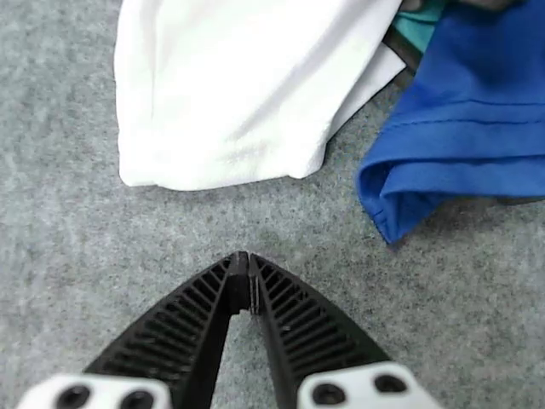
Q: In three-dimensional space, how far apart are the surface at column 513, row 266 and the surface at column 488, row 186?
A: 36 mm.
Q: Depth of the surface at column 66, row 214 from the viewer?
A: 141 mm.
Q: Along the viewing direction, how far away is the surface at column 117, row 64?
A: 135 mm.
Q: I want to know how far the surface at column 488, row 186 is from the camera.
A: 117 mm.
